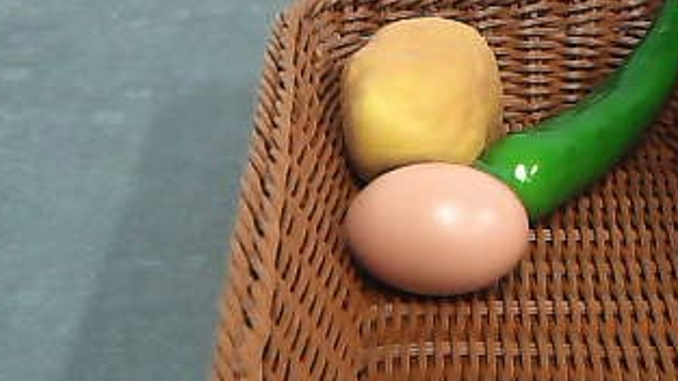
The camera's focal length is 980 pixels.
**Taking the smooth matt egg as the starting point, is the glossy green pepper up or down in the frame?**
up

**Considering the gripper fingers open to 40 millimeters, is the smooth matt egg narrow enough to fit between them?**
no

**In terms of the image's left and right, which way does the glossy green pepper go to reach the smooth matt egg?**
left

